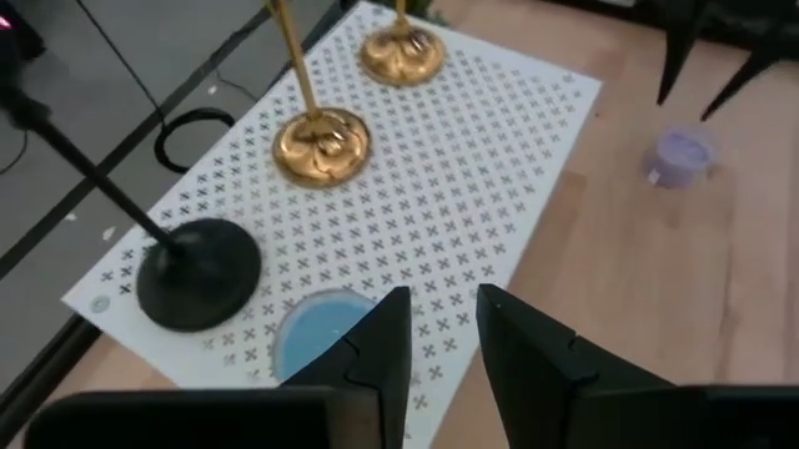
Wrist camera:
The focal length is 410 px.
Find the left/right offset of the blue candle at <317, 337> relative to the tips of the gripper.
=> 4.6 centimetres to the left.
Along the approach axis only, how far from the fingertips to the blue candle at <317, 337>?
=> 4.9 centimetres.
